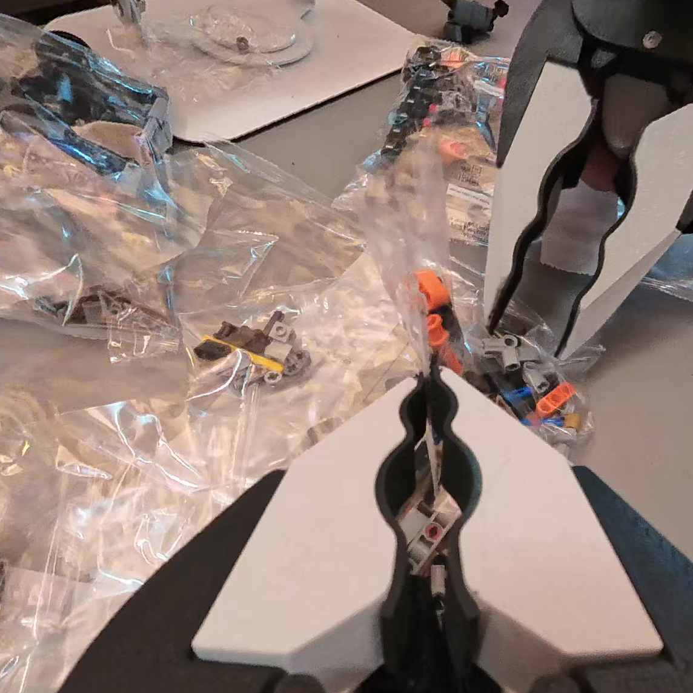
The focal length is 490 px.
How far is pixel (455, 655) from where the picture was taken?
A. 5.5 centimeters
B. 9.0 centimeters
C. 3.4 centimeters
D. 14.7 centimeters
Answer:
D.
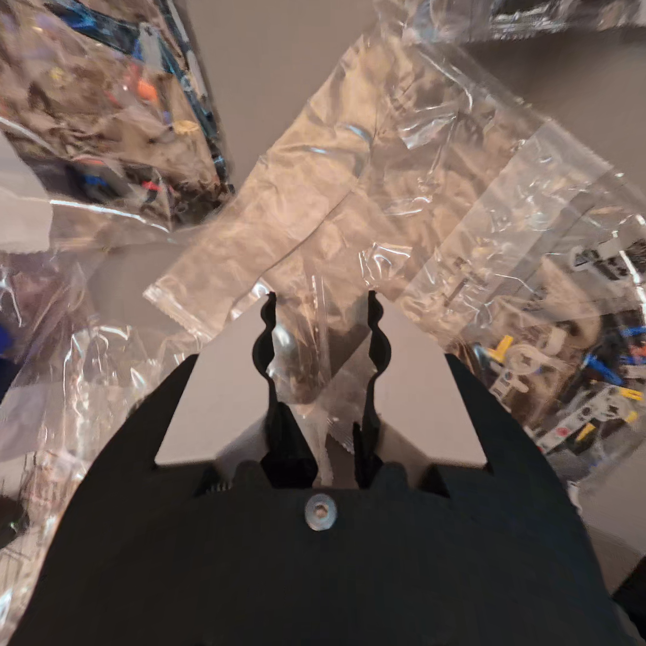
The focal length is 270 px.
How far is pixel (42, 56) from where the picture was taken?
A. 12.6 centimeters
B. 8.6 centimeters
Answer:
A.
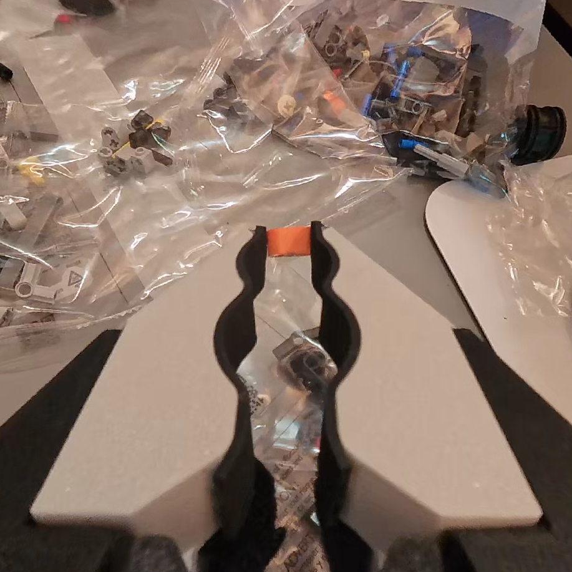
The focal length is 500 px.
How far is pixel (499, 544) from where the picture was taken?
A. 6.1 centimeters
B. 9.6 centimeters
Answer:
A.
